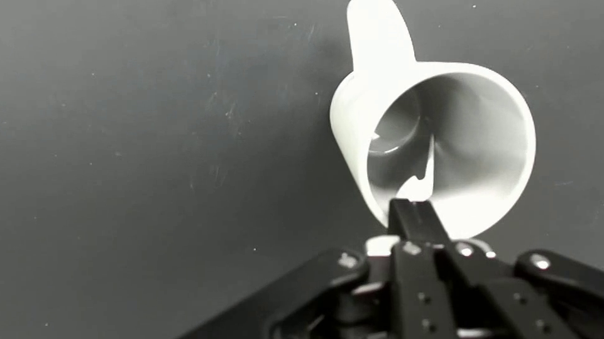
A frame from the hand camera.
Can you tell how far point (466, 142) is from the camera (cm)? Round it. Answer: 27 centimetres
How far apart, point to point, are point (468, 267) and point (139, 63) (cm)? Round it. Answer: 26 centimetres
What's the depth to point (468, 267) (cm)? Round it. Answer: 12 centimetres
What's the distance to point (139, 63) from the camera position (cm)? Round it. Answer: 30 centimetres
Can you tell me which is farther away, point (470, 198) or point (170, 145)? Answer: point (170, 145)
how far apart point (503, 52) and point (466, 142)
[cm] Round it. Answer: 10 centimetres
Quick one: depth of point (442, 103) (cm)? Round it. Answer: 29 centimetres
